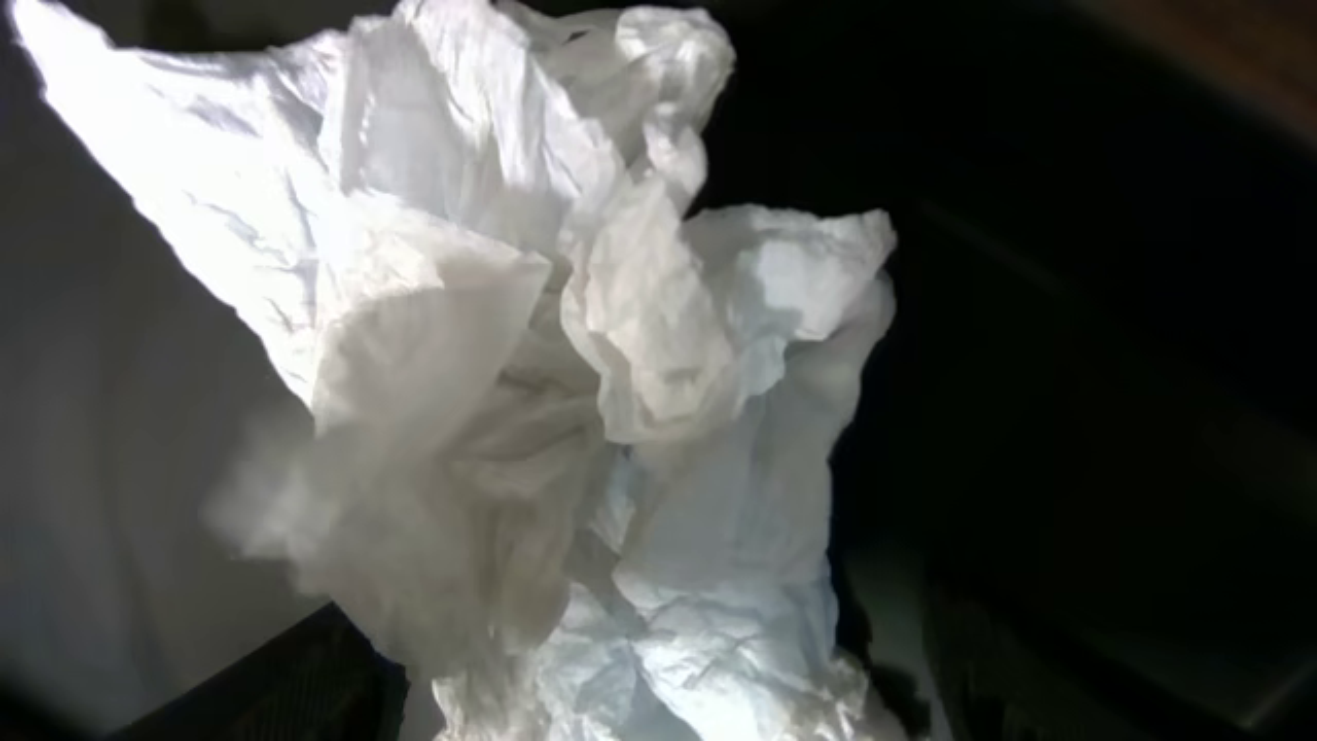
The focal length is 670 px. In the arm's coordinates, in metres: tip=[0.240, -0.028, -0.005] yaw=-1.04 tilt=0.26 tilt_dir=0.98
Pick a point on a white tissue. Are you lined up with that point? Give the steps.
White tissue: at (414, 178)
Where the gripper would land: (657, 608)
Offset right in the picture: about -0.031 m
Offset up in the picture: about 0.059 m
Picture right, in the arm's axes = (cos(yaw), sin(yaw)) = (cos(-1.04), sin(-1.04)) = (0.506, -0.862)
Picture up, in the arm's axes = (-sin(yaw), cos(yaw)) = (0.862, 0.506)
Move = offset right * picture right + offset up * picture up = -0.031 * (0.506, -0.862) + 0.059 * (0.862, 0.506) = (0.035, 0.057) m
Goal = tip + move = (0.240, -0.028) + (0.035, 0.057) = (0.275, 0.029) m
Distance to move = sqrt(0.035^2 + 0.057^2) = 0.067 m
Lined up (within 0.02 m)? 0.067 >= 0.02, so no
